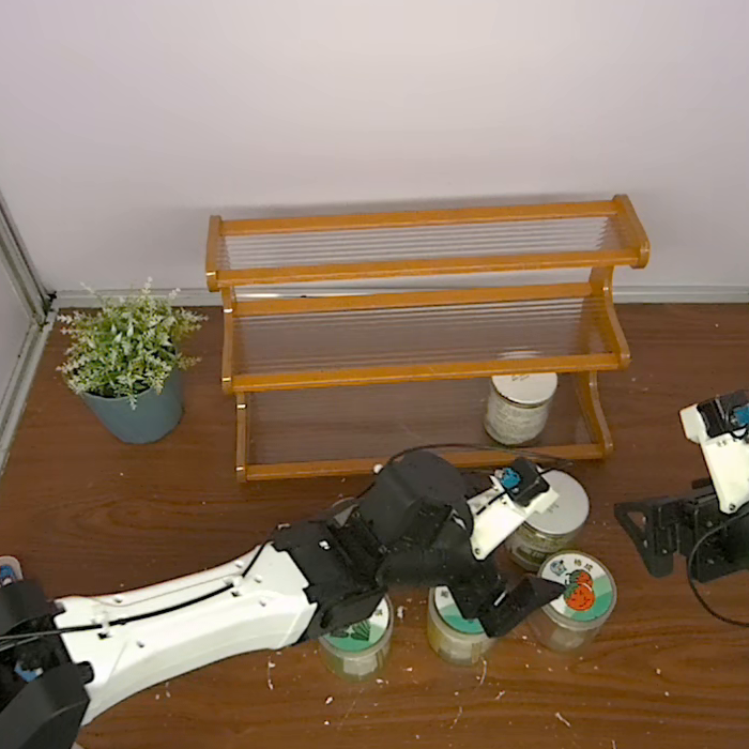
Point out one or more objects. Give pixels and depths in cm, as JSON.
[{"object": "potted green plant", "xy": [126, 358], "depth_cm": 96.5}]
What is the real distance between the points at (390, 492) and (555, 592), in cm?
22.7
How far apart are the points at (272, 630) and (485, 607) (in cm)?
22.8
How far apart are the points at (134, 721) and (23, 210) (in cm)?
74.7
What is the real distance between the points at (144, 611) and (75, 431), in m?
0.646
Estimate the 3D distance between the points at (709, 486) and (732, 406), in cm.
6.7
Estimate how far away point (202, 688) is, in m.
0.861
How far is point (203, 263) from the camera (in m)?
0.845
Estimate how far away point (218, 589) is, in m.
0.529
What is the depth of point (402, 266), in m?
0.856
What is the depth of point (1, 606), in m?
0.459
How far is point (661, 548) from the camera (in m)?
0.627
